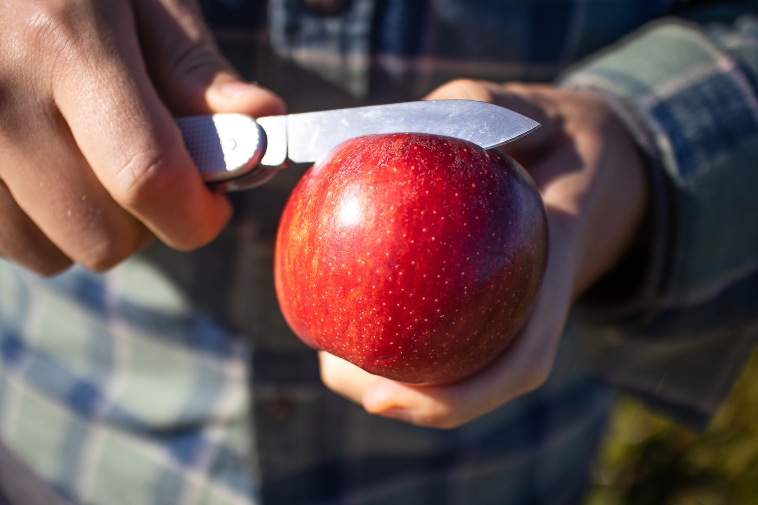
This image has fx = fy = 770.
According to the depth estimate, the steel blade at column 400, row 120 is 0.215 meters from the camera.
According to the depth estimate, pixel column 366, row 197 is 0.197 meters from the camera.
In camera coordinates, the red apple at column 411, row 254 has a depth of 0.194 meters.
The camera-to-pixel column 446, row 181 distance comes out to 0.196 meters.
